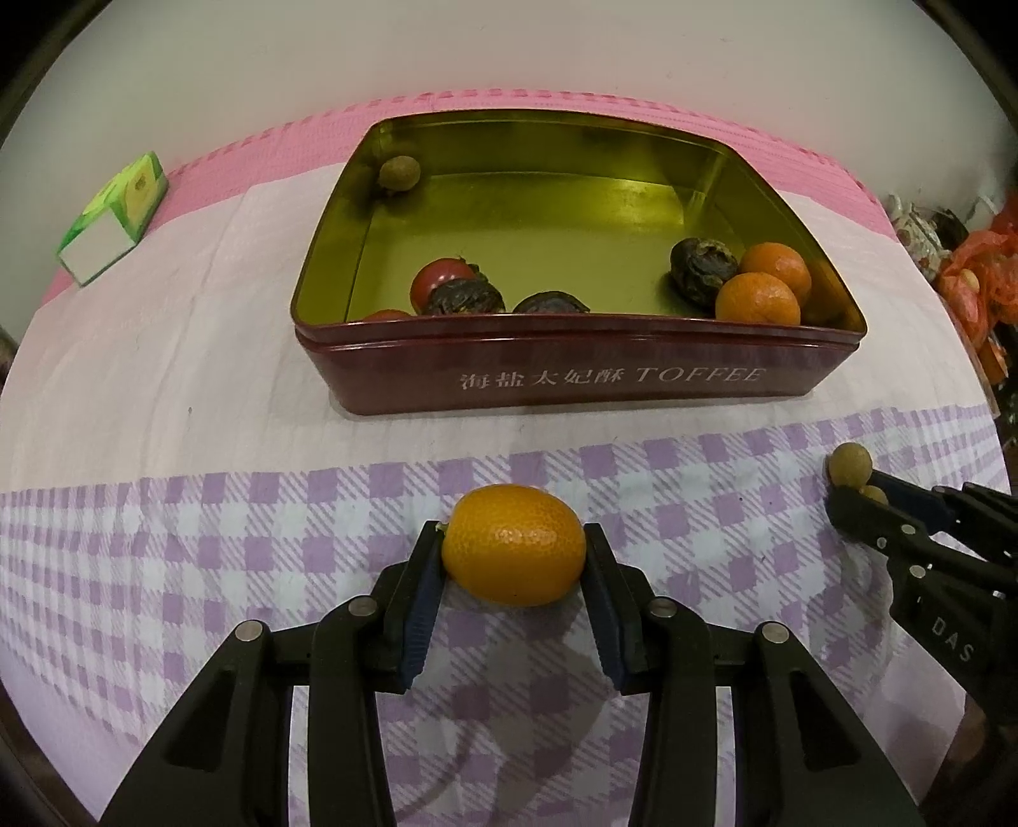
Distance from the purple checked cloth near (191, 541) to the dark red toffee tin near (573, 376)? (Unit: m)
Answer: Roughly 0.166 m in a straight line.
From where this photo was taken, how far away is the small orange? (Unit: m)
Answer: Estimated at 0.096 m.
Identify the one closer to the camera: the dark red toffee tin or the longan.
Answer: The dark red toffee tin is closest.
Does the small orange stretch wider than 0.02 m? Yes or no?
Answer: Yes
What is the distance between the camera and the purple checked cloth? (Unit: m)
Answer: Estimated at 0.117 m.
